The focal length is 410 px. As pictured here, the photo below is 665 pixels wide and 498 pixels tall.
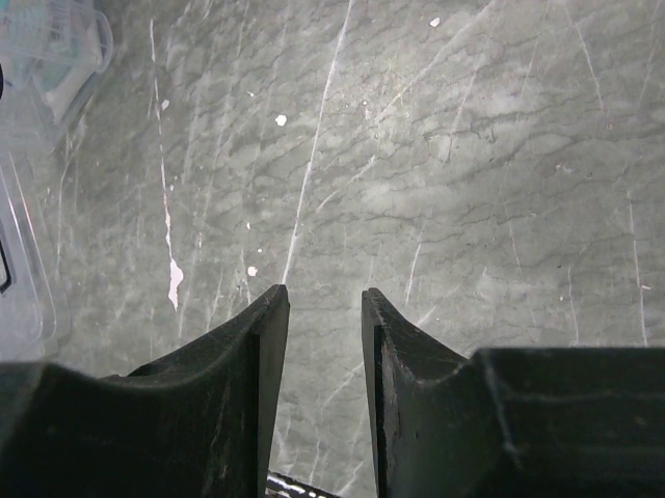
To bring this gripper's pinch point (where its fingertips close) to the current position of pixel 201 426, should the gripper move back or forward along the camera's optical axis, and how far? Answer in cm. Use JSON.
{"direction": "back", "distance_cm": 8.6}

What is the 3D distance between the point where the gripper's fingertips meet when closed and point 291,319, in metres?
0.10

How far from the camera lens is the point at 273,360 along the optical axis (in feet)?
0.42

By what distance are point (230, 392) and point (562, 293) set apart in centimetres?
14.2

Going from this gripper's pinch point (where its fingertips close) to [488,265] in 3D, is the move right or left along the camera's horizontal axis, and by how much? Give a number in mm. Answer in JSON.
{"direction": "right", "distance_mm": 69}

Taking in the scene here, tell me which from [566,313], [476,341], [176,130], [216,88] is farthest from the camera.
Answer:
[176,130]

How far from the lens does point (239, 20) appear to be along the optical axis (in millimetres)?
249

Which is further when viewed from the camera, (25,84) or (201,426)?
(25,84)

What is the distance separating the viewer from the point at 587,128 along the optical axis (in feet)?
0.51

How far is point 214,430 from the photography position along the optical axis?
2.77 inches

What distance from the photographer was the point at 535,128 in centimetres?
16.7

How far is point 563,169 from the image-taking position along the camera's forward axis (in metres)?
0.16

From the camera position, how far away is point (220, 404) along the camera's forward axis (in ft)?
0.24

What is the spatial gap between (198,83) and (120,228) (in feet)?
0.48

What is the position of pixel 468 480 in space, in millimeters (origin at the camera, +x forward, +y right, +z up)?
(44, 14, -25)

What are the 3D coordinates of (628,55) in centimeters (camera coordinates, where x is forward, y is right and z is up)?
(14.8, 10.5, 7.0)

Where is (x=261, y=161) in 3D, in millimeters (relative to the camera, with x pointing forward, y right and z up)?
(249, -48, 52)

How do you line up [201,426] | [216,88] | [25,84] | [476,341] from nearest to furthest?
[201,426] → [476,341] → [216,88] → [25,84]

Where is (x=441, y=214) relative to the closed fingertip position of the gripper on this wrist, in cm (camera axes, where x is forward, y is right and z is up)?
(4.2, 5.0, 3.2)

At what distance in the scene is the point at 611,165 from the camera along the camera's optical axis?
154mm

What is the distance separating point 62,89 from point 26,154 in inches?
4.08

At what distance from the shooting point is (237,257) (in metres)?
0.27

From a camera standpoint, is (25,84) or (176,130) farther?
(25,84)

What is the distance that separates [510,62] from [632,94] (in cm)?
4.7

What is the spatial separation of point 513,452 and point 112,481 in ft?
0.14

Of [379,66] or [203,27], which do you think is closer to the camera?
[379,66]
